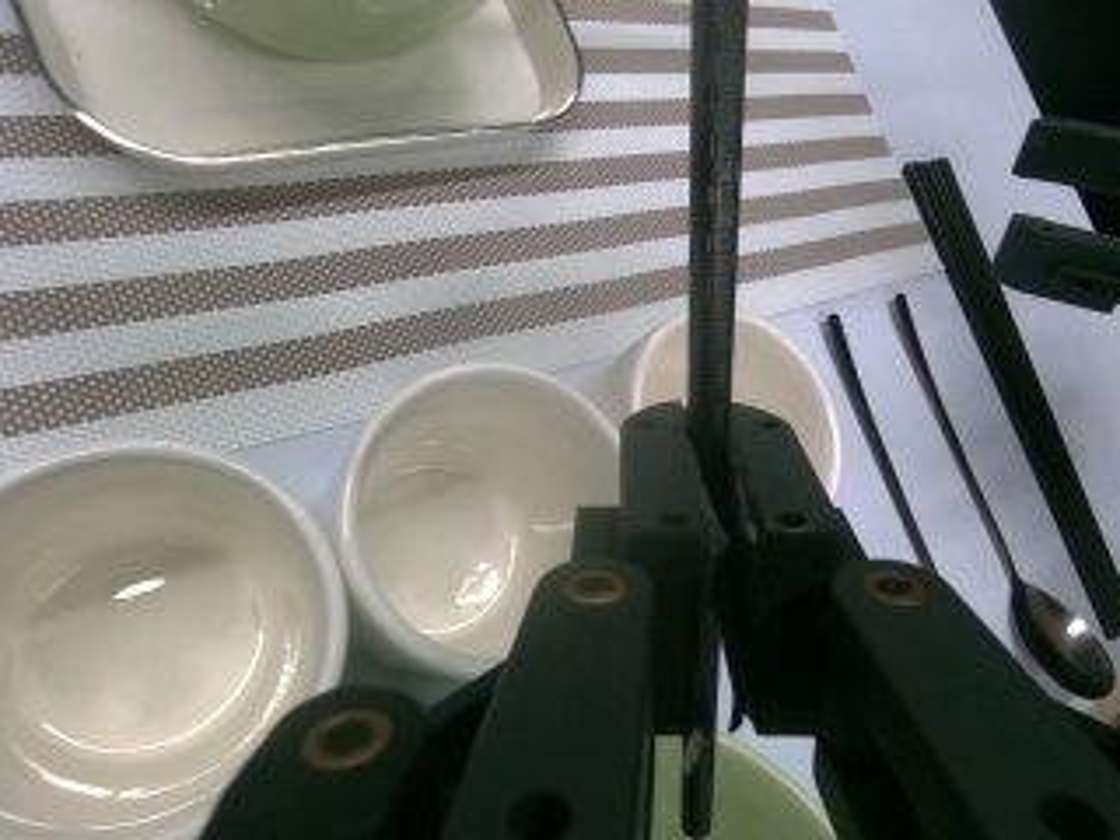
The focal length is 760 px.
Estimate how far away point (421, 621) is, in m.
0.195
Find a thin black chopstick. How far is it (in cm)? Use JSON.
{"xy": [929, 176], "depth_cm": 36.6}
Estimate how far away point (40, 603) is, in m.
0.156
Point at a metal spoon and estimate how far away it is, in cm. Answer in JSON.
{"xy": [1065, 649], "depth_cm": 31.2}
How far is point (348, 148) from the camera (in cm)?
20.6
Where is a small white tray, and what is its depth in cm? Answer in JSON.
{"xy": [208, 103], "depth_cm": 20.5}
